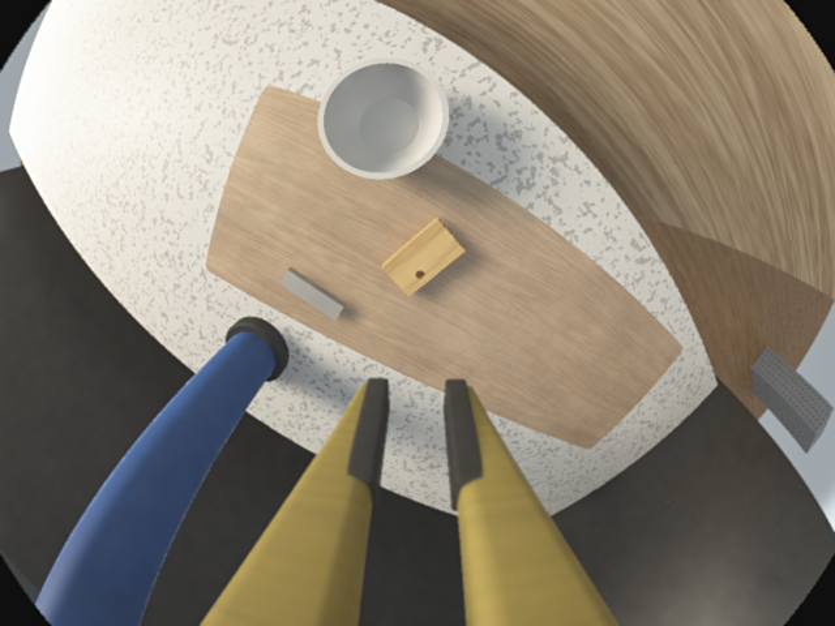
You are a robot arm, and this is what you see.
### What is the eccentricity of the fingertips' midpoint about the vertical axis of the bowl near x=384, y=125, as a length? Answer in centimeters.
approximately 11.8 centimeters

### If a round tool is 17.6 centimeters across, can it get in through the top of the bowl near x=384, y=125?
no

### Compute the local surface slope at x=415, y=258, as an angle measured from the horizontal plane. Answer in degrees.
approximately 0 degrees

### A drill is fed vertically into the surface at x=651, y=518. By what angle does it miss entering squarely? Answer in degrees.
approximately 90 degrees

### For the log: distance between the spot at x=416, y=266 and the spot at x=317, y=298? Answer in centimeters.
approximately 11.2 centimeters

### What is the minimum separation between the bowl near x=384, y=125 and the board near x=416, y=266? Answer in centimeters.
approximately 5.2 centimeters

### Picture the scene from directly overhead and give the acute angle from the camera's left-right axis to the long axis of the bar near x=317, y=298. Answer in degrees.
approximately 35 degrees

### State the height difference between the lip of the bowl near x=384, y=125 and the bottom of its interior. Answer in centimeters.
approximately 4.4 centimeters

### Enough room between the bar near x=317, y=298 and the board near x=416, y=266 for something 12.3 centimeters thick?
no

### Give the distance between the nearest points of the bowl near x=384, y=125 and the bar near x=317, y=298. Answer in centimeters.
approximately 12.8 centimeters

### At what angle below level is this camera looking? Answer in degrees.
approximately 65 degrees

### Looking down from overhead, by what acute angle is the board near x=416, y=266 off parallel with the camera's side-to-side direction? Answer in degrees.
approximately 41 degrees

